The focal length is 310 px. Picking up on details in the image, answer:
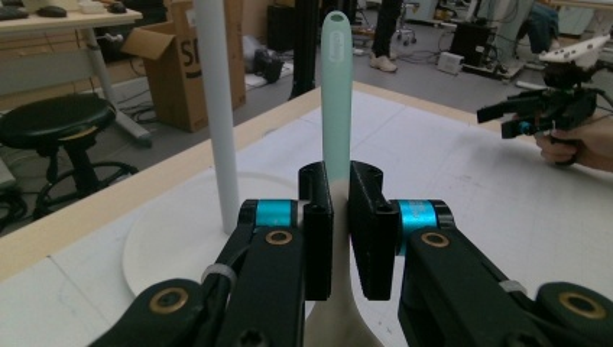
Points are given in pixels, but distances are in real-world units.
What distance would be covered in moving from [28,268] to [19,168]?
1.615 metres

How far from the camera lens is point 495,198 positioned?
1.348 ft

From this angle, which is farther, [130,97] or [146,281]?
[130,97]

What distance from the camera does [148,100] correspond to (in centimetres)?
218.3

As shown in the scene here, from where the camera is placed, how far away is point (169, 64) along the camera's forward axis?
163.7 centimetres

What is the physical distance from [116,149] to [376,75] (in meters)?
2.255

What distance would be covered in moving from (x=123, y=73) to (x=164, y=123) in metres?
0.922

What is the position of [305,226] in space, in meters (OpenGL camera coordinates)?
(0.000, -0.012, -0.074)

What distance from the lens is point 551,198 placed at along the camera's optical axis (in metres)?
0.414

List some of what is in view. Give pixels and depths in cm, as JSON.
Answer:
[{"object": "tall pole", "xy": [217, 109], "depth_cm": 24.5}, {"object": "utensil", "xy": [336, 87], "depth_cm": 12.4}]

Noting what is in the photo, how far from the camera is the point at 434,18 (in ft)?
15.814

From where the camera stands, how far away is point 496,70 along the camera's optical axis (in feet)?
10.017

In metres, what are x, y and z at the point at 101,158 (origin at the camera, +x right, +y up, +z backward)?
(-1.037, 0.078, -1.578)

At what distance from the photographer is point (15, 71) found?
146.1cm

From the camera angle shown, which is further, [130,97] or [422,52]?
[422,52]

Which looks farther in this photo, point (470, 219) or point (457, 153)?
point (457, 153)

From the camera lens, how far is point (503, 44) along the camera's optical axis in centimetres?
316.7

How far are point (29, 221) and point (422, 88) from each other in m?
2.726
